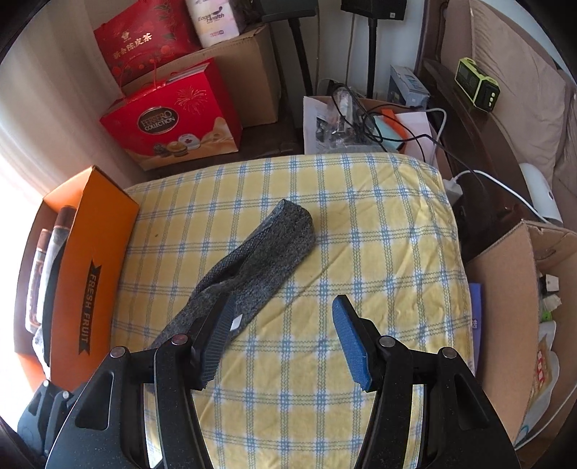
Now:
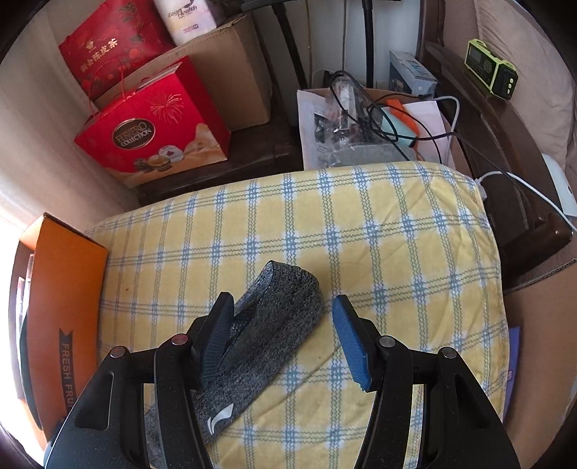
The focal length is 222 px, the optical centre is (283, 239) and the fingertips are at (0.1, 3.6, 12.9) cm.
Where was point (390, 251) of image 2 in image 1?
[364, 208]
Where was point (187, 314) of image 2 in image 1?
[211, 248]
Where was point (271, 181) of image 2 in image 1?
[281, 160]
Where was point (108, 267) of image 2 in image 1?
[137, 221]
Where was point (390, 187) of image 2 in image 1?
[367, 168]
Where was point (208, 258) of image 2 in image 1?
[231, 208]
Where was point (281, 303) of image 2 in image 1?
[287, 228]
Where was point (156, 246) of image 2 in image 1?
[188, 201]
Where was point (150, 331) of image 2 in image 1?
[175, 265]
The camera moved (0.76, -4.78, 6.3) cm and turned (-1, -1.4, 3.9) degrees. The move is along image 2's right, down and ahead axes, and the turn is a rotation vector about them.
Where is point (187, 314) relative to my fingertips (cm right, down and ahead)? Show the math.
Match in image 1: (211, 248)
Lens distortion: too large to triangulate
Estimated depth: about 15.3 cm
Right of the camera: about -7.3 cm
Down from the camera: about 5.7 cm
From the fingertips = (right, down, depth) - fingertips = (-7.3, 5.7, 15.3) - (0.1, 3.6, 12.9) = (-7.4, 2.1, 2.4) cm
Is that point where the fingertips would close? no
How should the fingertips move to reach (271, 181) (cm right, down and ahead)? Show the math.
Match in image 1: (281, 160)
Lens distortion: too large to triangulate
Estimated depth: about 18.1 cm
Right of the camera = (x - centre x) * depth / focal length = (271 - 283) * 18.1 / 222 = -1.0 cm
Down from the camera = (y - centre y) * depth / focal length = (181 - 239) * 18.1 / 222 = -4.7 cm
From the fingertips = (right, down, depth) - fingertips = (-1.0, -4.7, 18.1) - (0.1, 3.6, 12.9) = (-1.1, -8.3, 5.2) cm
Is that point where the fingertips would close? no
